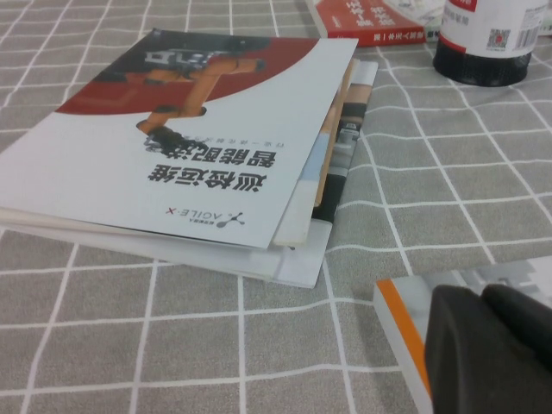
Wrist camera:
For the surface at (204, 209) versus the surface at (412, 89), the deeper object is the surface at (412, 89).
For the surface at (242, 112) versus the surface at (400, 249), the deeper object is the surface at (242, 112).
For the surface at (47, 395) versus the surface at (157, 62), the deeper object is the surface at (157, 62).
In the real scene, the surface at (366, 15) and the surface at (242, 112) are separated by 21.5 centimeters, point to point.
The surface at (400, 249) lies at a distance from the surface at (157, 62) of about 29.0 centimeters.
The distance from the camera to the surface at (366, 15) is 52.7 centimeters.
